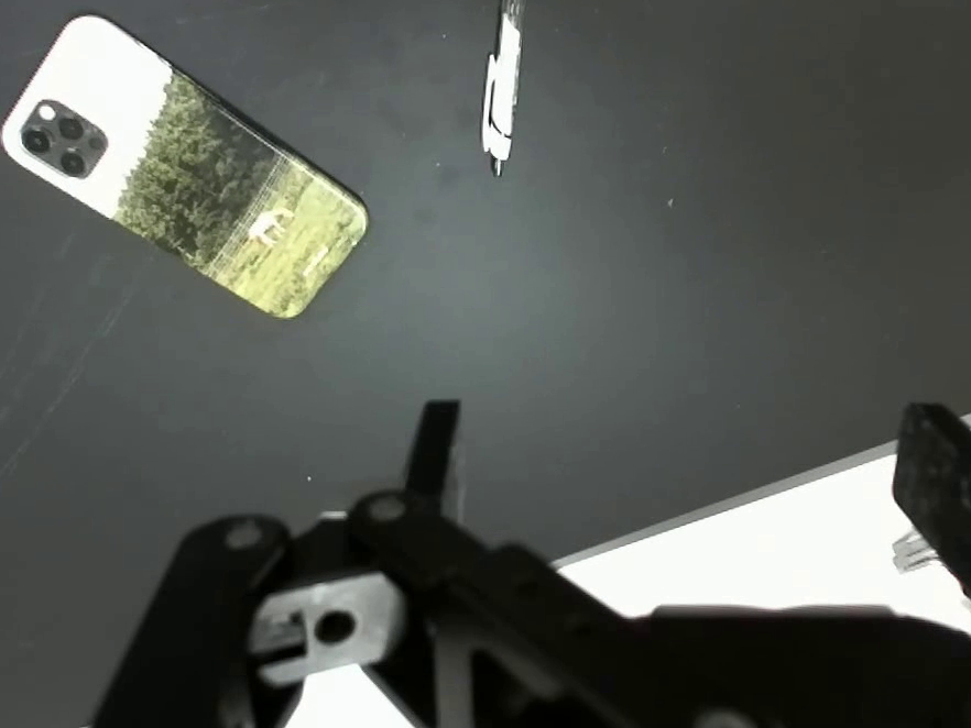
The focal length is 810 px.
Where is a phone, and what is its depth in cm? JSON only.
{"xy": [119, 130], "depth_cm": 35.6}
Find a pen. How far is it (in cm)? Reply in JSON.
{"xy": [501, 77], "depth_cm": 38.1}
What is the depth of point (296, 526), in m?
0.488
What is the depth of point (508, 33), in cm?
37.2
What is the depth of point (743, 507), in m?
0.568
